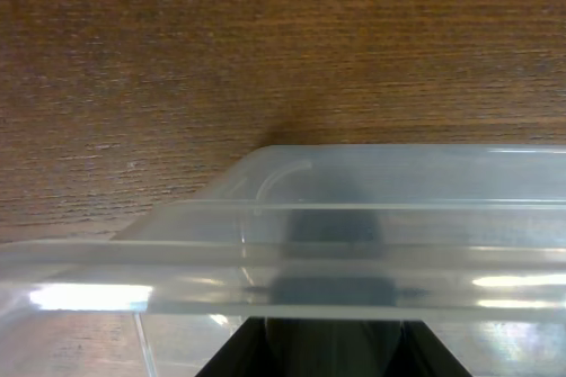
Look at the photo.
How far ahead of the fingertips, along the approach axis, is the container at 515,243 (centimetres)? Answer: ~5.1 cm
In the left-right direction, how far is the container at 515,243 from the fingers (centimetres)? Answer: Right: 7.0 cm
